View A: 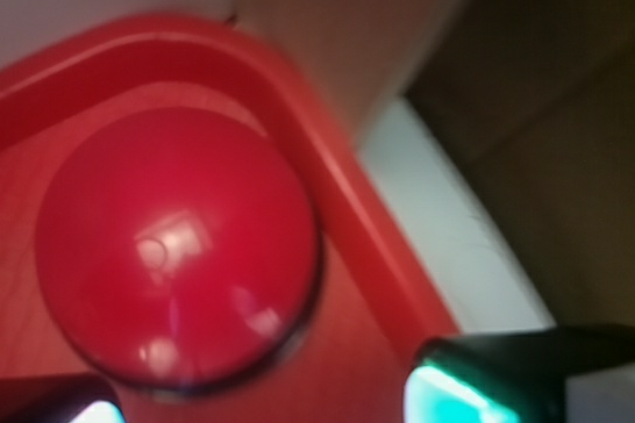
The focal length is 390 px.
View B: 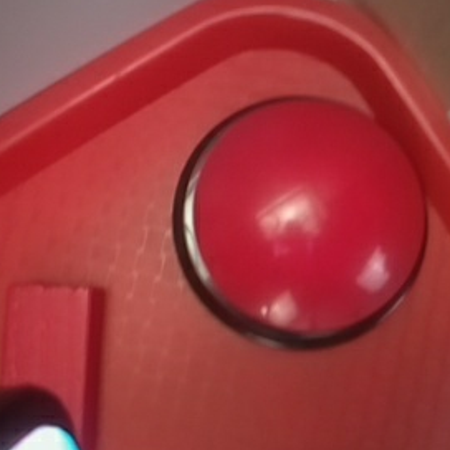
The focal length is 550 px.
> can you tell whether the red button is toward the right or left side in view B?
right
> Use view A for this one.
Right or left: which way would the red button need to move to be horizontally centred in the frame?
right
